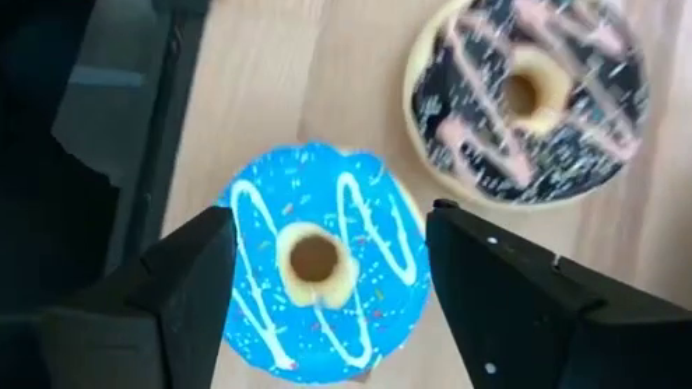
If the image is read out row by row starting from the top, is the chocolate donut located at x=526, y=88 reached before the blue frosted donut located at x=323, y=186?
Yes
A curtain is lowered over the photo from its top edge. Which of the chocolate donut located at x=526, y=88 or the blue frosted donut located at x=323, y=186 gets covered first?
The chocolate donut
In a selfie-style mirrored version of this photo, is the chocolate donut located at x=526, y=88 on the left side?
Yes
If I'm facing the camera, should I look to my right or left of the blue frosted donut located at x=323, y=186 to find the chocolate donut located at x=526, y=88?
Left
